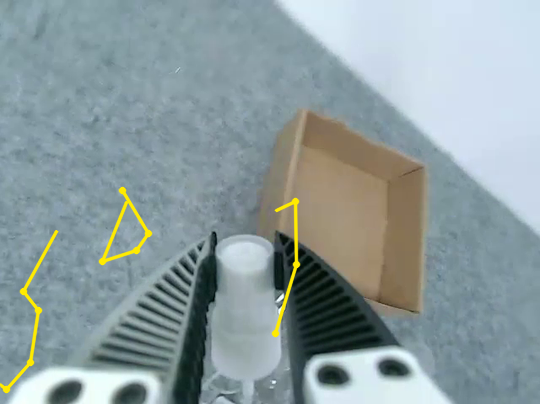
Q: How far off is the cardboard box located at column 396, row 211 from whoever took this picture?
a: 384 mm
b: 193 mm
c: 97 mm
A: a
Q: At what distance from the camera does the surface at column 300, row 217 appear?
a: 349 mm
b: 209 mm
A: a
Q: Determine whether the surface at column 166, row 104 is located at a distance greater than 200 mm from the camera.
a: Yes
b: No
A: a
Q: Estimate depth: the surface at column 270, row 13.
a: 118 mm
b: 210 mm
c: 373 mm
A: c
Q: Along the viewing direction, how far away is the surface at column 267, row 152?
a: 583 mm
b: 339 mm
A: b
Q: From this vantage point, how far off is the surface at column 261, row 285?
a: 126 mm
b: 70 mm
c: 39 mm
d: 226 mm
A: a
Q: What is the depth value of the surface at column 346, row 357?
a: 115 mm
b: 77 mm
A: b
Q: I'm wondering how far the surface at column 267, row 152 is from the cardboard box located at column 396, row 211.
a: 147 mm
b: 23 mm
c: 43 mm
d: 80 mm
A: a
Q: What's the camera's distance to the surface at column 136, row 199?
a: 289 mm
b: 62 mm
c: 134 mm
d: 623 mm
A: a
